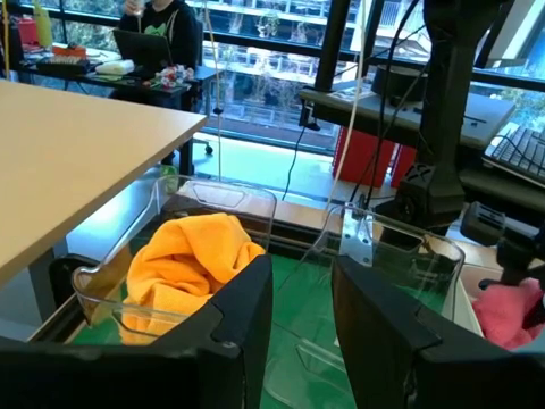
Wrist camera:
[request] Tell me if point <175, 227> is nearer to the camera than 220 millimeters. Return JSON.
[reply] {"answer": false}
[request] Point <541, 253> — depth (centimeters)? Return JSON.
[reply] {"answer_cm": 34.5}
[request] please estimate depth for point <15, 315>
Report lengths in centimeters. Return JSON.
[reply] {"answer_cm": 124.7}
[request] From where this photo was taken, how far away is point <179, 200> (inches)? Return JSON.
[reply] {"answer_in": 24.5}
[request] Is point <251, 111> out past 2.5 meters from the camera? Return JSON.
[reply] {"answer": true}
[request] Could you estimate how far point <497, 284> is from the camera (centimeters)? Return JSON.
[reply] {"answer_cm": 39.9}
